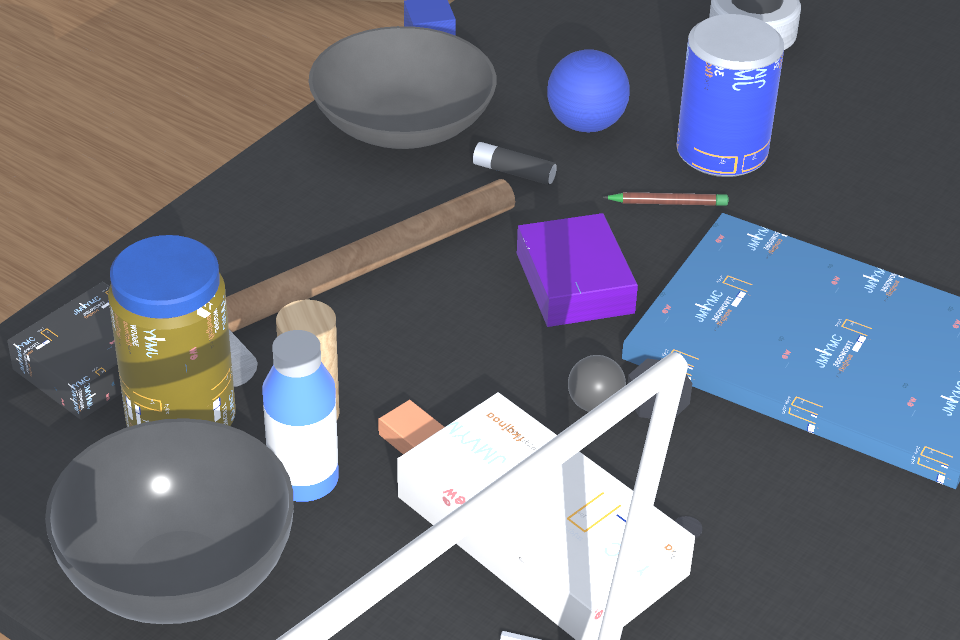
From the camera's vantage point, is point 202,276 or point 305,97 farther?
point 305,97

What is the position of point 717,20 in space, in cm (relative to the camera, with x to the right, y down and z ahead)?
(18.5, -23.4, 151.2)

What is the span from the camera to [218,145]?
274.0 cm

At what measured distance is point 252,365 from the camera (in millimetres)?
1350

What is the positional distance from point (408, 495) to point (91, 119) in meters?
1.647

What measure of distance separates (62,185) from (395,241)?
1332mm

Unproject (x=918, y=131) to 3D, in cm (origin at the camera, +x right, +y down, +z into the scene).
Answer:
(36.1, -15.5, 159.5)

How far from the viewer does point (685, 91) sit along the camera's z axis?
151.9 centimetres

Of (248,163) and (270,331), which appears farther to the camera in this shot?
(248,163)

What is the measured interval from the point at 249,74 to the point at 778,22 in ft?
4.468

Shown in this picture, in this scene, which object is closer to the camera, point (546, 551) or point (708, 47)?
point (546, 551)

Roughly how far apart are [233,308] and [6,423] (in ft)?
0.579

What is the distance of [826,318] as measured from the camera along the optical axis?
139.5 centimetres

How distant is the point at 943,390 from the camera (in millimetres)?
1342

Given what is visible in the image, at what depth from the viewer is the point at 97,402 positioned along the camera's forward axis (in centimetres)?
132.9

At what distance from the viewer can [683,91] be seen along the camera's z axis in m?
1.526

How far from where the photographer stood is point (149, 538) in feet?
4.072
